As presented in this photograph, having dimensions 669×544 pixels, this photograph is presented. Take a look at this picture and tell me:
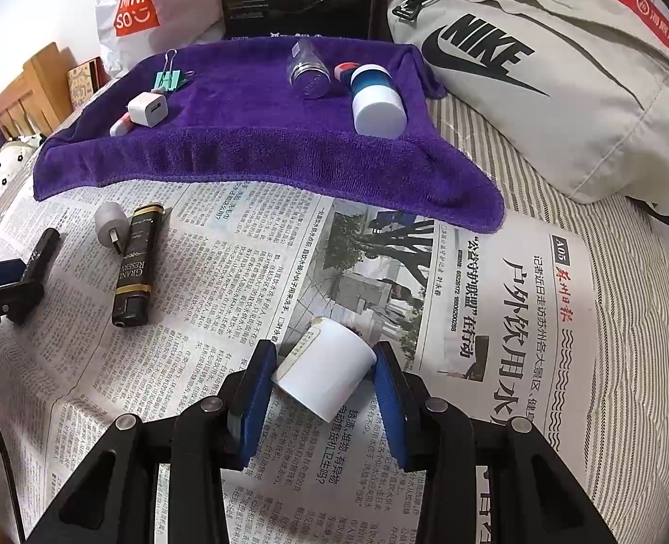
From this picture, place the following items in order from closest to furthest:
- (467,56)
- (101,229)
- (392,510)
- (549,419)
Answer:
(392,510) → (549,419) → (101,229) → (467,56)

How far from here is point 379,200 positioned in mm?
159

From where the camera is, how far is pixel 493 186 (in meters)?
0.142

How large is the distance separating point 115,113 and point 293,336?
31.3cm

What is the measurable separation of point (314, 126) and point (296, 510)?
0.225 metres

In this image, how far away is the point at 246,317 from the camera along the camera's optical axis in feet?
0.423

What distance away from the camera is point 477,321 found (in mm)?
129

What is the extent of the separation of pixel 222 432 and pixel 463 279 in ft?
0.419

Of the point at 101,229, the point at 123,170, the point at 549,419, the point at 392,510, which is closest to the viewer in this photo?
the point at 392,510

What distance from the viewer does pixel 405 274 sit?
141 millimetres

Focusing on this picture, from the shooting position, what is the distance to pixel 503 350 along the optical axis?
121 mm

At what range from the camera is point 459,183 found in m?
0.141

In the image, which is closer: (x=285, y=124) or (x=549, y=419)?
(x=549, y=419)

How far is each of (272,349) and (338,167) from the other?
0.323 ft

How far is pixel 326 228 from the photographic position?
0.154 m

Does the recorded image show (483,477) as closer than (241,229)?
Yes

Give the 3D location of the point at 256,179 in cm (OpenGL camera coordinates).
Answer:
(-4.7, 5.7, -16.9)

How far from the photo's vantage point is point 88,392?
0.321 ft

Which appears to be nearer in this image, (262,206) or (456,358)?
(456,358)

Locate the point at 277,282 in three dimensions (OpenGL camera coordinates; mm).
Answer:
(-27, -5, -138)

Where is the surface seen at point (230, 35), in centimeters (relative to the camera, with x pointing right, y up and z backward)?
(-14.4, 34.1, -29.8)

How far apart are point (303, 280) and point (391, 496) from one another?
0.343 ft

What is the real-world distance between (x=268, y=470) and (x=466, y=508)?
0.079 metres
